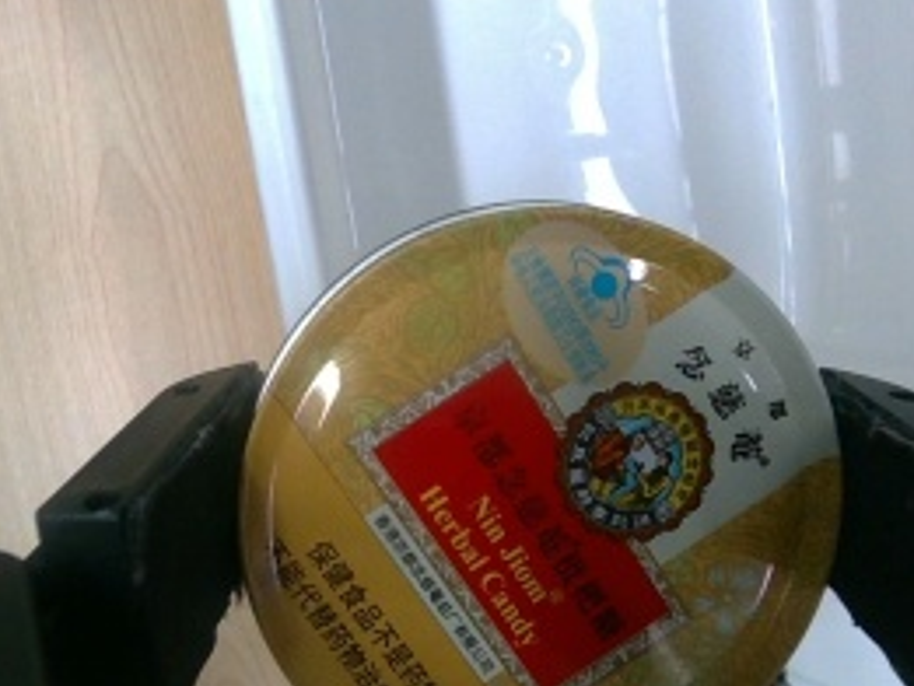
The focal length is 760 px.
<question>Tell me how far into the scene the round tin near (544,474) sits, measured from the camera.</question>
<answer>That's 3.2 inches.</answer>
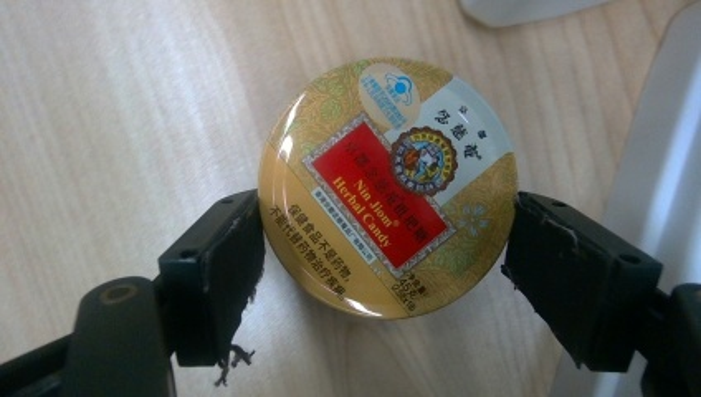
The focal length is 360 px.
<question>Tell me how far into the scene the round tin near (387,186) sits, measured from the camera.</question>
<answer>That's 3.2 inches.</answer>
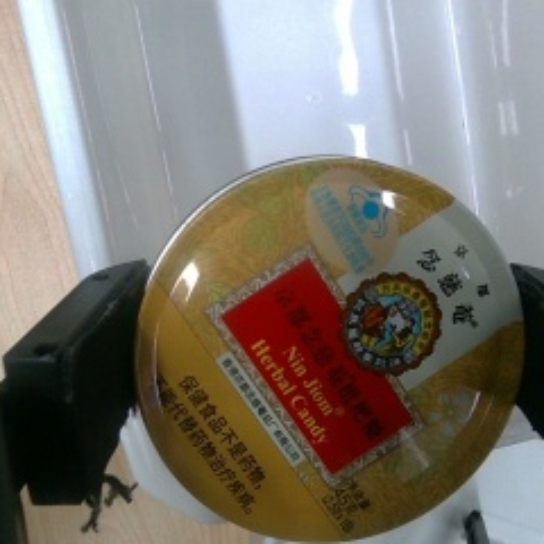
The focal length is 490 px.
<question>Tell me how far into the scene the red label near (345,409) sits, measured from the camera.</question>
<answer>That's 3.3 inches.</answer>
